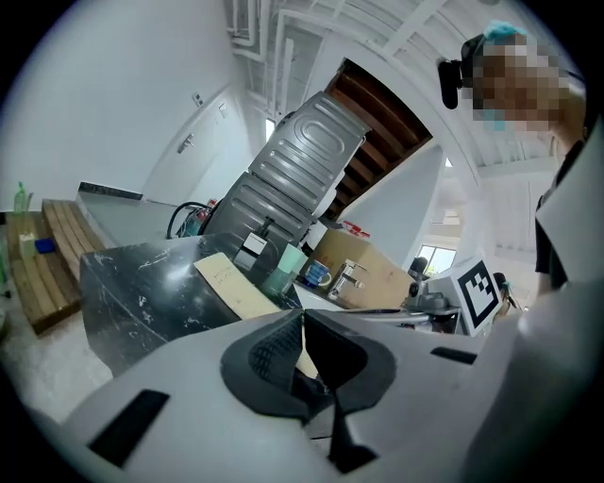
Which object, point x=343, y=245 or point x=374, y=237, has more distance to the camera?
(1) point x=343, y=245
(2) point x=374, y=237
2
When you look at this picture and think about how far things are from the camera, which would you say is nearer, point x=213, y=320 or point x=225, y=167?
(1) point x=225, y=167
(2) point x=213, y=320
2
Quick one: depth of point x=381, y=137?
(1) 25.4 in
(2) 44.8 in
2
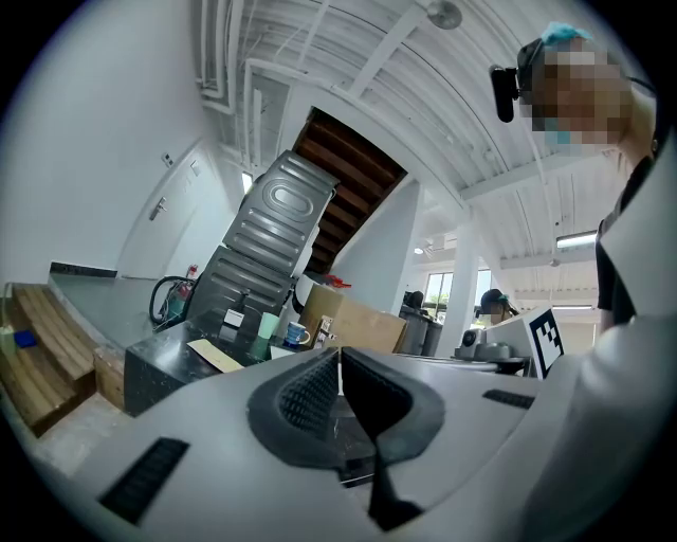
Which object, point x=408, y=350 or point x=280, y=276, has more distance to the camera?
(1) point x=408, y=350
(2) point x=280, y=276
1
When you look at this picture and think about how far things are from the camera, which would you say is nearer, point x=297, y=270 or point x=200, y=211?
(1) point x=297, y=270
(2) point x=200, y=211
1
Quick one: depth of point x=398, y=347?
(1) 33.7 in
(2) 23.9 in
1
